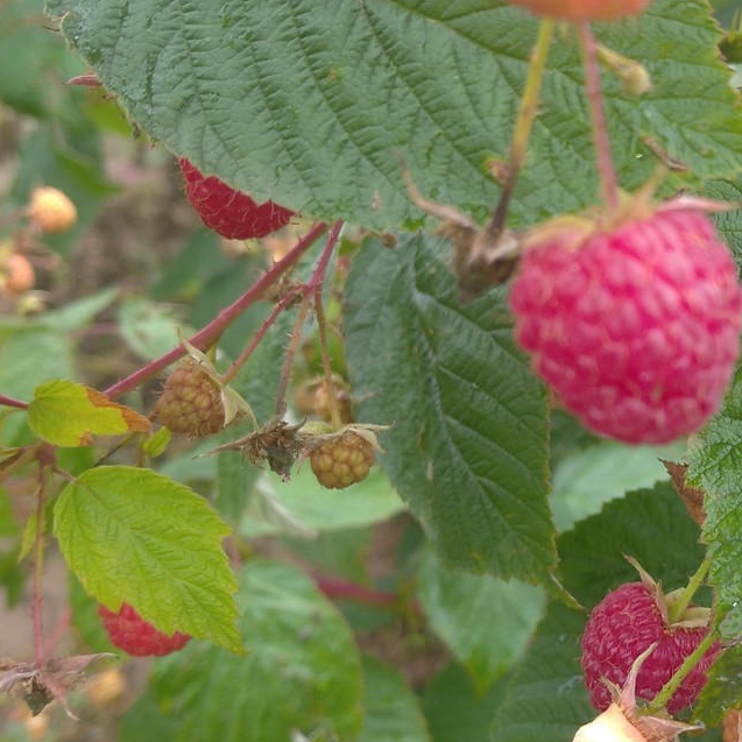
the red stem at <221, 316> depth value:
22 cm
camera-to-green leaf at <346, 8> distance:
17 cm
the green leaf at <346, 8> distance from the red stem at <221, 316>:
6 cm
